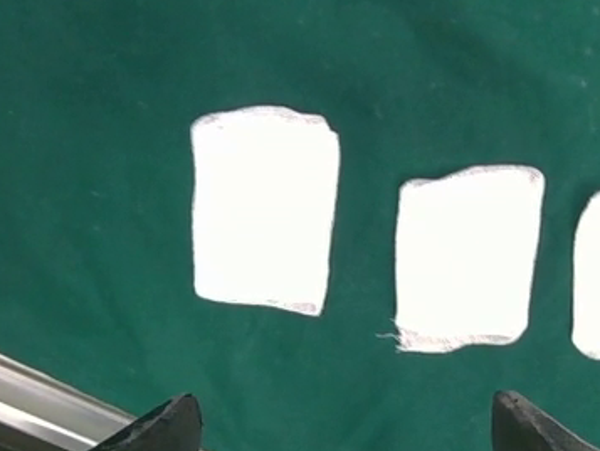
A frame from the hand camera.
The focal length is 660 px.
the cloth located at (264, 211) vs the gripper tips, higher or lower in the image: Higher.
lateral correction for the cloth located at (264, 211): Left.
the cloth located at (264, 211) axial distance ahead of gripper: 93 millimetres.
